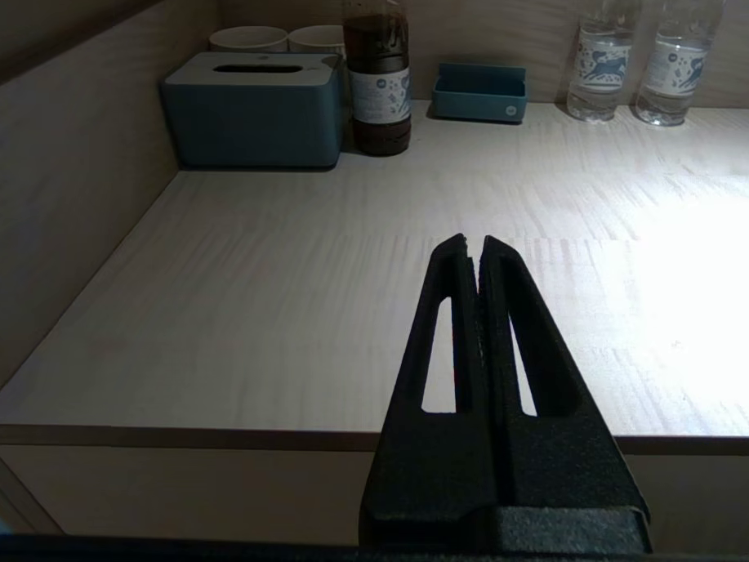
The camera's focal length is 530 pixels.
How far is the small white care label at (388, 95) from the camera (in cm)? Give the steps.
Physical size ≈ 5.9 cm
Opposite edges: (352, 97), (409, 95)
Size in the image = √((409 - 352)² + (97 - 95)²) = 57 px
Depth = focal length × physical size / size in the image = 530 × 5.9 / 57 = 54.9 cm
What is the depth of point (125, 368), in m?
0.343
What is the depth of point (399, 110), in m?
0.560
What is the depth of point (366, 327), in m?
0.375
